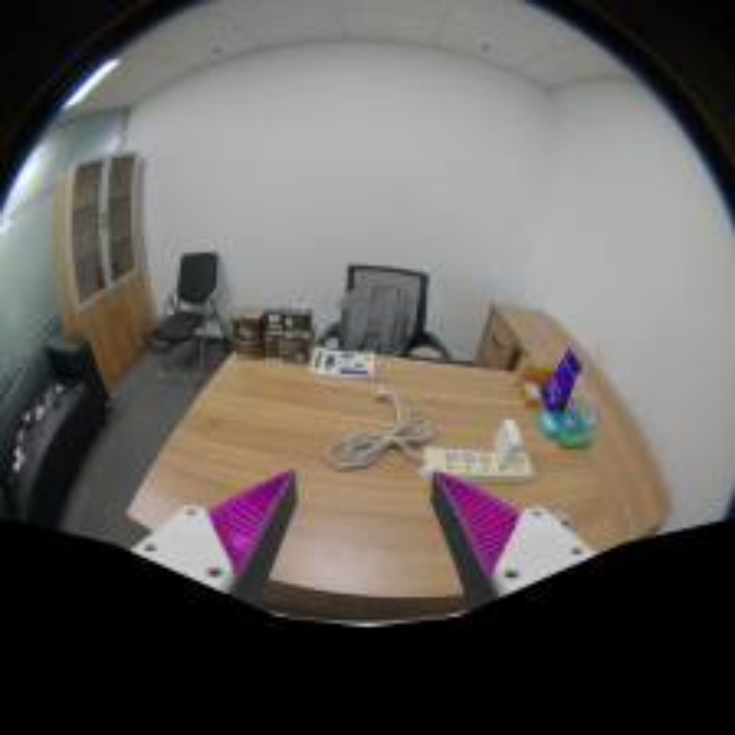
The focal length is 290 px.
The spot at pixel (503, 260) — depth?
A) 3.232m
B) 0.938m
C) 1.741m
C)
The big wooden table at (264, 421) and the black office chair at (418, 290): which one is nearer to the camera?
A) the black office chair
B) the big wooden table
B)
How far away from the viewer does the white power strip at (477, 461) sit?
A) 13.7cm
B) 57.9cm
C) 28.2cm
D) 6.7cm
B)
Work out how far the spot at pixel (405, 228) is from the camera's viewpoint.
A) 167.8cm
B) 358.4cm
A)
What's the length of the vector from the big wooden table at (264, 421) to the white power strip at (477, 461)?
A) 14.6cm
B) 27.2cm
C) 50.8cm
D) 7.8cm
C)
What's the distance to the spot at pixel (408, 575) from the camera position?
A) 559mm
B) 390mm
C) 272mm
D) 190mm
B)
